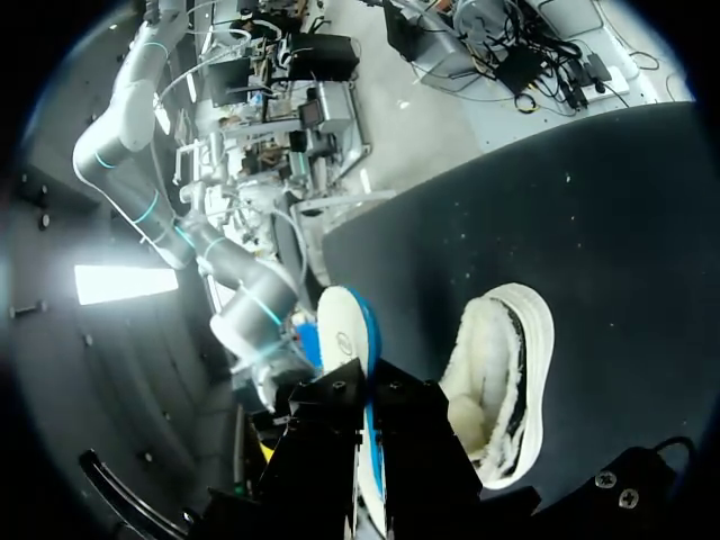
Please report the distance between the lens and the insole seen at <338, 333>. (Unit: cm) 12.6 centimetres.
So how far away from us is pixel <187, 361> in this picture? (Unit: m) 3.094 metres.
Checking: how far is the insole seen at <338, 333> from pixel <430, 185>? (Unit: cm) 20.5 centimetres.
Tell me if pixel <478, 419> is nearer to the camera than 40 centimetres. Yes.
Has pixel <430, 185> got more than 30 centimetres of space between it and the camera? No.
